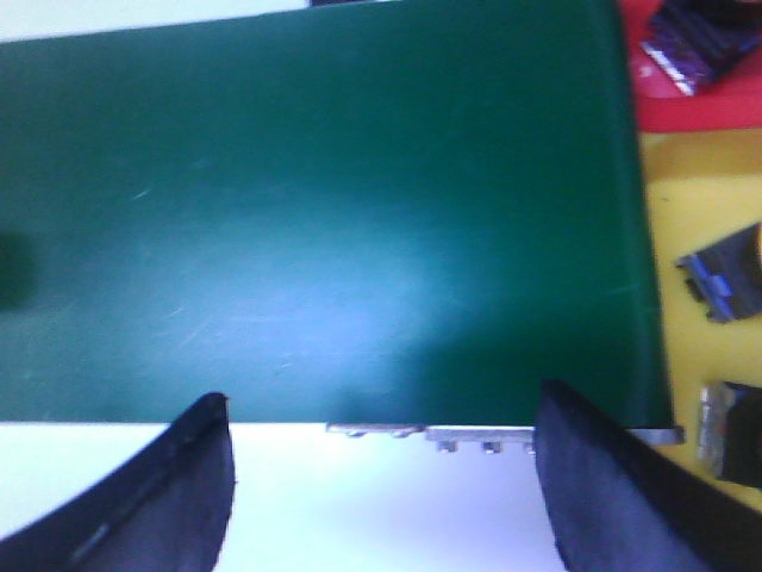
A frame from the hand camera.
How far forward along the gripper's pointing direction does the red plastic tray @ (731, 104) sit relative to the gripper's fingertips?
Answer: I'd say 135 millimeters.
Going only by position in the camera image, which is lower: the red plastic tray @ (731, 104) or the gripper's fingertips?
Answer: In the camera image, the gripper's fingertips appear lower than the red plastic tray @ (731, 104).
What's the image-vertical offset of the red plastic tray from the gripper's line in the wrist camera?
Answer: Around 52 millimeters up, I think.
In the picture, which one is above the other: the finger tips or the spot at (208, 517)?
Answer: In the picture, the finger tips are above the spot at (208, 517).
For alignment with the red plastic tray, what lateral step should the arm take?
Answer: Maybe 135 millimeters right.
